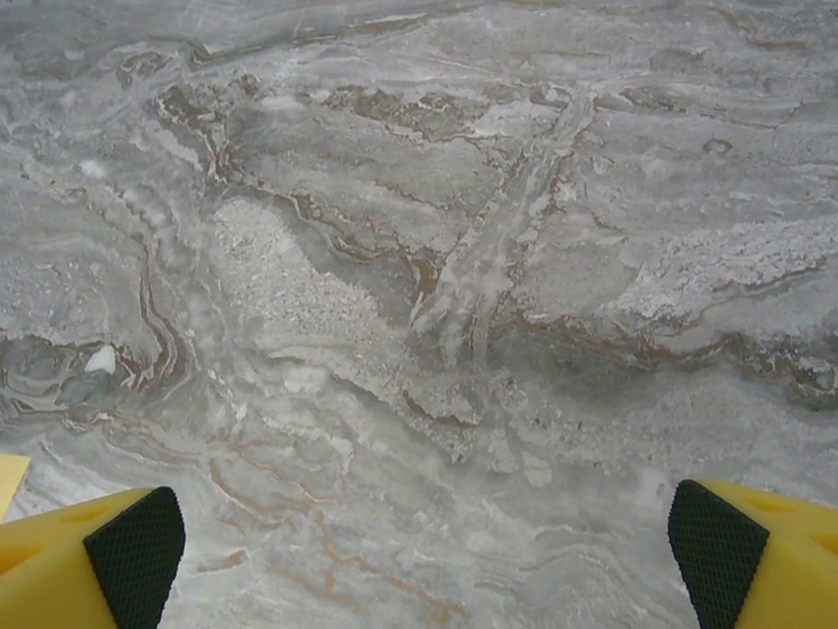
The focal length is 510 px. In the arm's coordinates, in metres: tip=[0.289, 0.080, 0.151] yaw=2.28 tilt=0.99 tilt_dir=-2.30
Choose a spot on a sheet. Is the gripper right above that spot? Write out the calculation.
Sheet: pixel (8, 478)
Going straight down, the gripper lands at: (495, 568)
Error right in the image ~ -0.261 m
Error up in the image ~ 0.051 m
Image right, in the arm's axes = (cos(yaw), sin(yaw)) = (cos(2.28), sin(2.28)) = (-0.651, 0.759)
Image up, in the arm's axes = (-sin(yaw), cos(yaw)) = (-0.759, -0.651)
Move = error right * image right + error up * image up = -0.261 * (-0.651, 0.759) + 0.051 * (-0.759, -0.651) = (0.131, -0.231) m
Goal = tip + move = (0.289, 0.080) + (0.131, -0.231) = (0.420, -0.151) m
Length of the move = sqrt(0.131**2 + (-0.231)**2) = 0.266 m
Lined up (within 0.02 m)? 0.266 >= 0.02, so no
